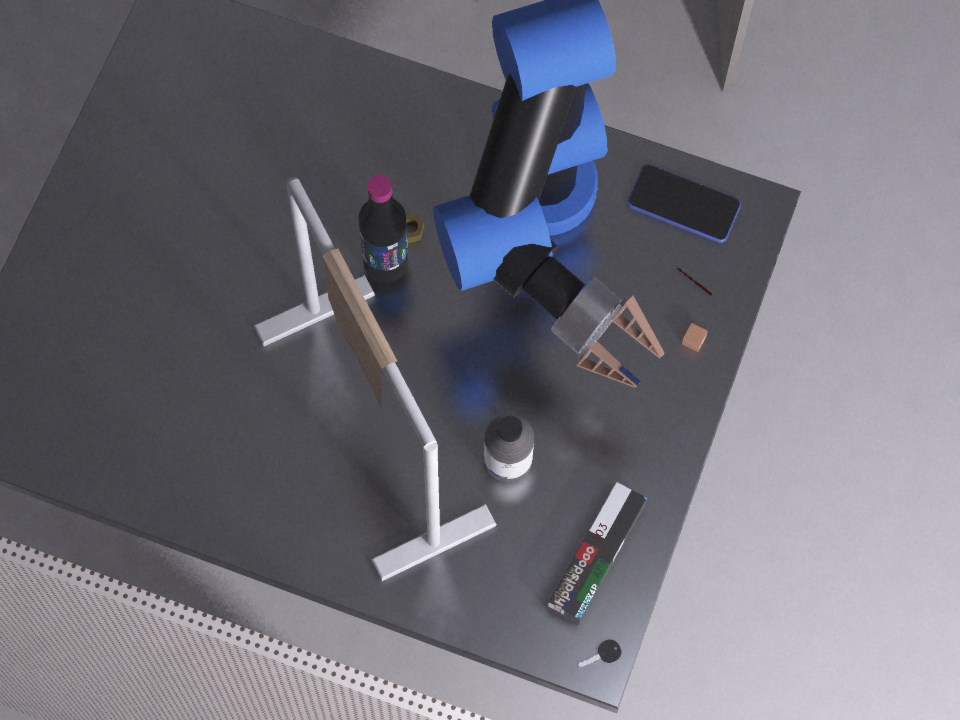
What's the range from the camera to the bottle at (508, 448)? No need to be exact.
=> That's 2.6 m.
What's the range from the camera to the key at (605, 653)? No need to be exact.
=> That's 2.6 m.
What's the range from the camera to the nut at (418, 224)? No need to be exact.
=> That's 2.8 m.
